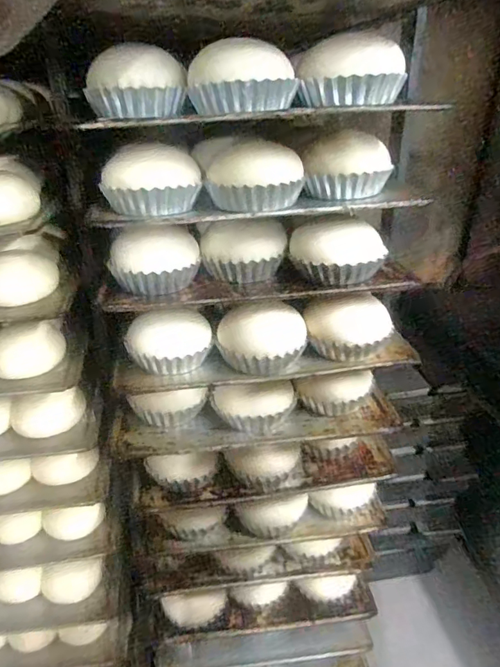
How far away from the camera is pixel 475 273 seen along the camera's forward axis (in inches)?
49.14

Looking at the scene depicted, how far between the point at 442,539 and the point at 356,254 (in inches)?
50.64

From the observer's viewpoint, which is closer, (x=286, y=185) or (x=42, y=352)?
(x=286, y=185)

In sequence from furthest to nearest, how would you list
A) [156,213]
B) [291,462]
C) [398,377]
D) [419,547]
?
[419,547] → [398,377] → [291,462] → [156,213]

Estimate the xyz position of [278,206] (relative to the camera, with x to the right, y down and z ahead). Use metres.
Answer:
(0.027, -0.121, 0.449)

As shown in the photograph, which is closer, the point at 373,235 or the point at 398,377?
the point at 373,235

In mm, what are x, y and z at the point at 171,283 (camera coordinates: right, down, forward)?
(-81, -52, 480)

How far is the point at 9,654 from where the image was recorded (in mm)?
664

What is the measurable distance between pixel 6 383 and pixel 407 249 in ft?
4.29

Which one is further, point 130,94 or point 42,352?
point 42,352

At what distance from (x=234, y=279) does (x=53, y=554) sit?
42.0 centimetres

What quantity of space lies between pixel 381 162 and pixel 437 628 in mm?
1485

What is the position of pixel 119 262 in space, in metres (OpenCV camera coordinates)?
(-0.134, -0.073, 0.474)

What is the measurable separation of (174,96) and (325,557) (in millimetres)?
605

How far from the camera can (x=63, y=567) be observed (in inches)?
24.93

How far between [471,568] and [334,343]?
126.2cm

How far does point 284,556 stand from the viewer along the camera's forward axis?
69.5 centimetres

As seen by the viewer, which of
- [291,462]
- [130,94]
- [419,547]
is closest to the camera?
[130,94]

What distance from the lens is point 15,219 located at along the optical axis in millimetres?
417

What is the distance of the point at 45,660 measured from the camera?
680mm

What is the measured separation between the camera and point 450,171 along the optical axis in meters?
1.36

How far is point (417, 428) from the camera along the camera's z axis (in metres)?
1.41

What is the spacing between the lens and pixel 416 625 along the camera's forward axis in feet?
4.78
